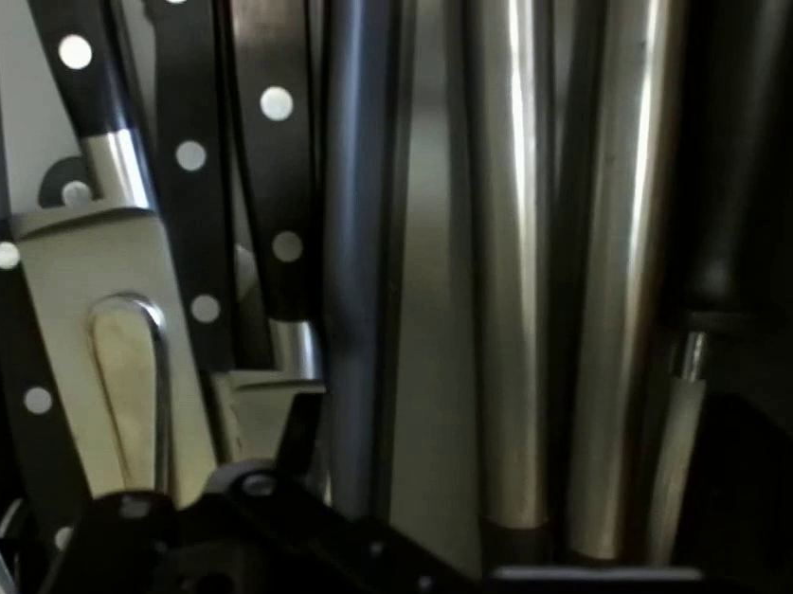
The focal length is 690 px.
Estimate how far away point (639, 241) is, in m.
0.162
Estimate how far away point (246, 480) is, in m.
0.115
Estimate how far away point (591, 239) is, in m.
0.166
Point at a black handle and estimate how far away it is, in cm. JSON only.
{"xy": [87, 81], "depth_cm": 16.1}
